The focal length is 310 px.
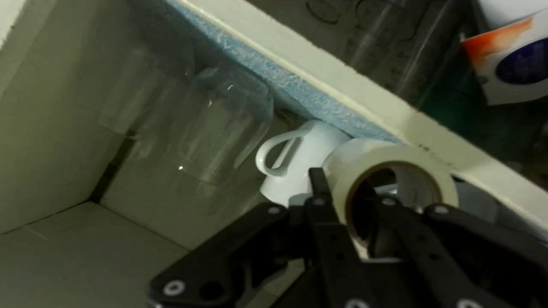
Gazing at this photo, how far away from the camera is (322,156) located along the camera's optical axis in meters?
0.313

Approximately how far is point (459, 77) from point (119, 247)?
559mm

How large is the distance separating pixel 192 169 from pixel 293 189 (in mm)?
100

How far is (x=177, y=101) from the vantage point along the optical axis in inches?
12.33

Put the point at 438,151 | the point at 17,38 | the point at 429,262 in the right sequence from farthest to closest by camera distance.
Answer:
the point at 438,151 > the point at 17,38 > the point at 429,262

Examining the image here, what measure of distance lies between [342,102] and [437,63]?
356mm

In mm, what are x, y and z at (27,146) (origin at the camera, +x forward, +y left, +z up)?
(266, 210, 8)

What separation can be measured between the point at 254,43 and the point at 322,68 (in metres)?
0.049

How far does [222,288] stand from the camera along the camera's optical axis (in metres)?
0.085

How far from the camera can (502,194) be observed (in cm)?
23.5

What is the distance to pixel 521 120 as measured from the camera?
0.480 meters

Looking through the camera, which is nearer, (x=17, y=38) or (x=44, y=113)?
(x=17, y=38)

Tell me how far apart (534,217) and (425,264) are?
217 millimetres

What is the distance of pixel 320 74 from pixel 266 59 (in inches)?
1.61

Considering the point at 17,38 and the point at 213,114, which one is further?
the point at 213,114

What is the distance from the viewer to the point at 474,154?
23.1 centimetres

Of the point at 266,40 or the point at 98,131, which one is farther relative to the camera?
the point at 98,131

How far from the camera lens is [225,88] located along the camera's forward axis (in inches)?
11.41

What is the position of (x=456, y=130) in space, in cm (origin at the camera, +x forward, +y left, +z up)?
(48.9, -28.1, 3.9)

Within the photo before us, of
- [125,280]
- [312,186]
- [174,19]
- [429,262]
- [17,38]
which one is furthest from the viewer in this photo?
[125,280]

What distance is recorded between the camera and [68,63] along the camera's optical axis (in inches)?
10.09

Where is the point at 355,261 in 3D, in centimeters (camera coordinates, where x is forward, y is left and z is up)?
(8.7, -2.2, -2.9)

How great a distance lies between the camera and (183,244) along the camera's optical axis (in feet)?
1.681
